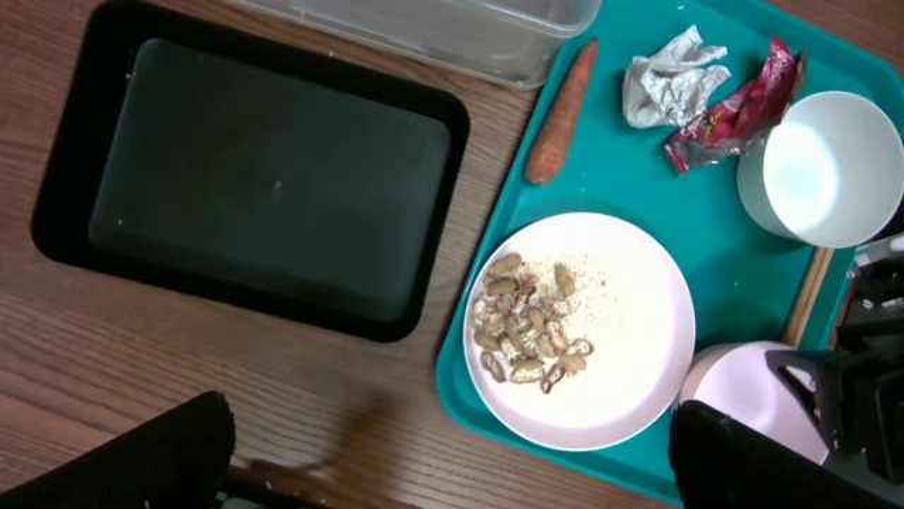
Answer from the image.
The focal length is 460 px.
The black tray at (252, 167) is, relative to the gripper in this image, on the left.
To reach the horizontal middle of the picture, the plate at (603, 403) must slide left.
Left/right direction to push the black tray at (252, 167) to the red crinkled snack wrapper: right.
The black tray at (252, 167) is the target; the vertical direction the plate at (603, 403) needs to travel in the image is up.
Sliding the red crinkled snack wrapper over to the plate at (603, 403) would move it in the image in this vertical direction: down.
